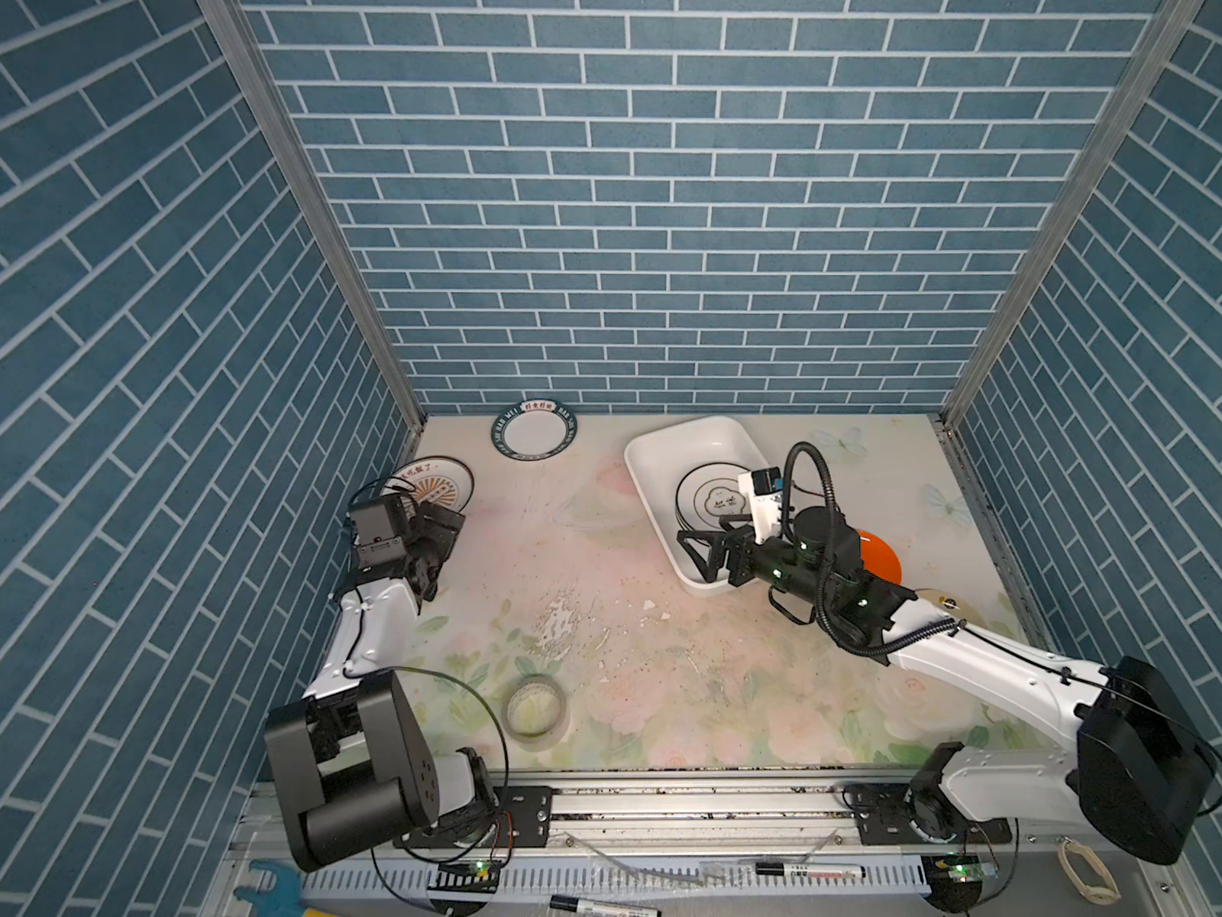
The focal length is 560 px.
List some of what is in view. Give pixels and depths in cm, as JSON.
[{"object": "clear tape roll", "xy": [535, 709], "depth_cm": 84.8}]
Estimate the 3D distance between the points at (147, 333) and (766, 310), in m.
0.904
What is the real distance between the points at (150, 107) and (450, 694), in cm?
82.6
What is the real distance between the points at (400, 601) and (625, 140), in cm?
71.8
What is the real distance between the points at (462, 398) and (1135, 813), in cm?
124.1
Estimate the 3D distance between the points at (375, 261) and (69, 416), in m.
0.574
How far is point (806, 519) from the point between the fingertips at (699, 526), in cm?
19.1
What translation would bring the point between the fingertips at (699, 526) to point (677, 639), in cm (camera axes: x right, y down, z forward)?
-2.7, 19.9, 13.6
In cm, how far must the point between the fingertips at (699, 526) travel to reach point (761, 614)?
26.1
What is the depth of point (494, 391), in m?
1.243
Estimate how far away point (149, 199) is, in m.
0.628
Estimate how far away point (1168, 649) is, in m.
0.738
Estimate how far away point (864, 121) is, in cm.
83.2
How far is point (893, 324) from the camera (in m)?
1.107
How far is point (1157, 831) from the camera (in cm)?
41.0
